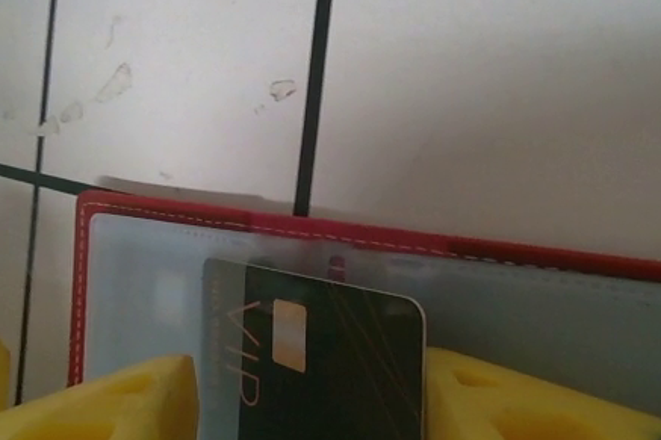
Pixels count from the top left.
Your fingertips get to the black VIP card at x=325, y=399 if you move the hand 0.004m right, 0.006m down and 0.002m forward.
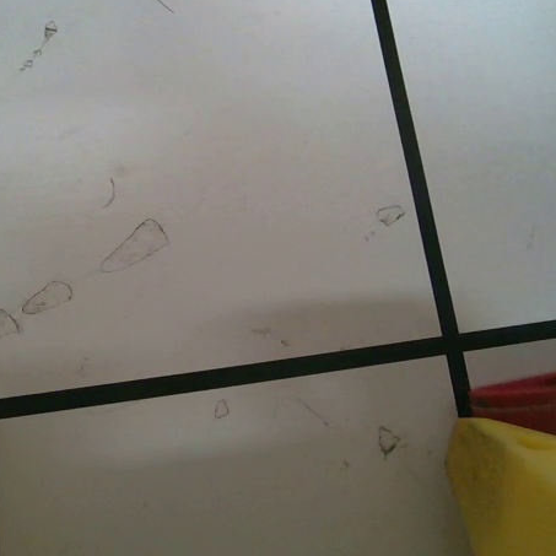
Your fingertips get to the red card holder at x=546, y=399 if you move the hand 0.061m right, 0.010m up and 0.001m forward.
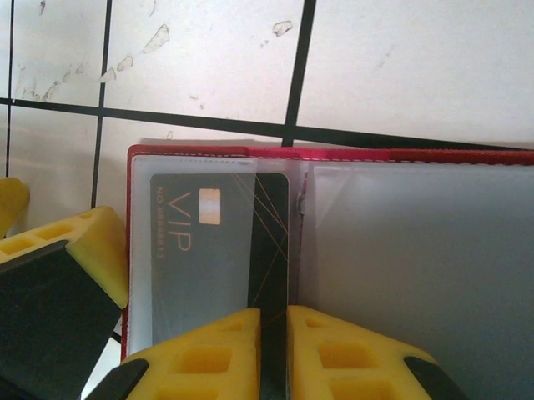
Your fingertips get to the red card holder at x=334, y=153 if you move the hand 0.016m right, 0.045m up and 0.017m forward.
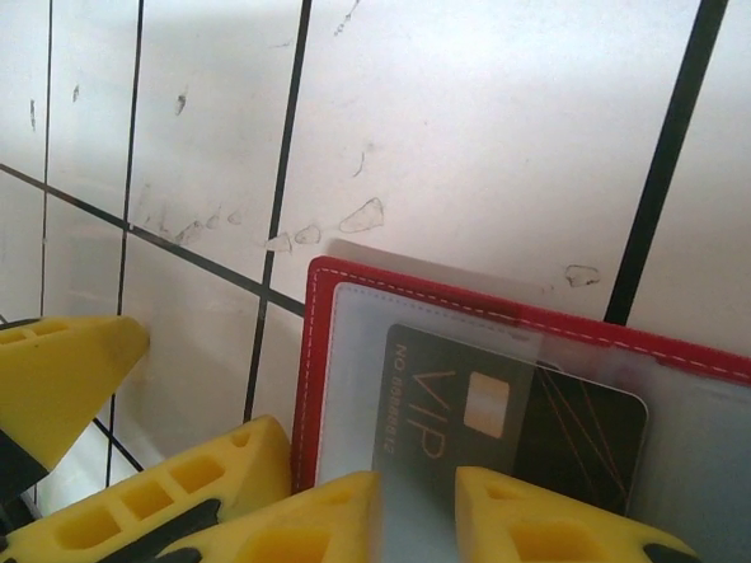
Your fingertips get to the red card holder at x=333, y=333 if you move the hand 0.020m left, 0.012m up and 0.039m forward.
